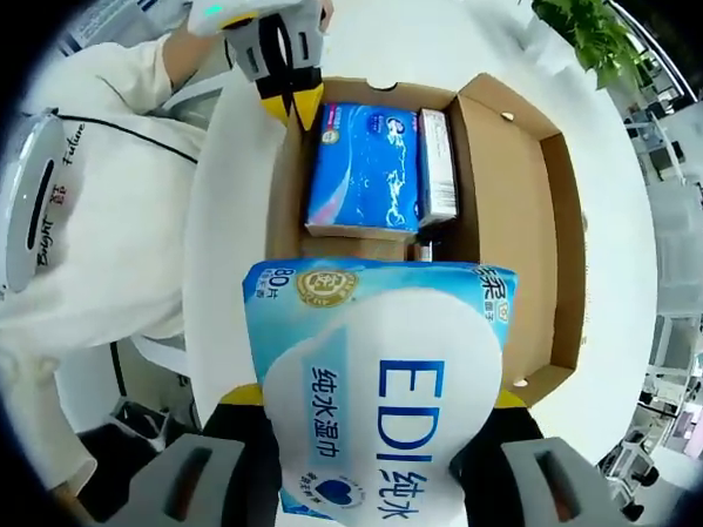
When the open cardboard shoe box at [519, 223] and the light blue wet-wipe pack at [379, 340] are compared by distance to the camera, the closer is the light blue wet-wipe pack.
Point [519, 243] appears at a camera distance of 19 centimetres.
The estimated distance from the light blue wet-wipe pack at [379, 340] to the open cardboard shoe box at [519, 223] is 21 centimetres.
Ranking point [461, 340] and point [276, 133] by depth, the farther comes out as point [276, 133].
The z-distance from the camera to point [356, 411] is 6 centimetres.
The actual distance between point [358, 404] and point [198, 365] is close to 27 centimetres.
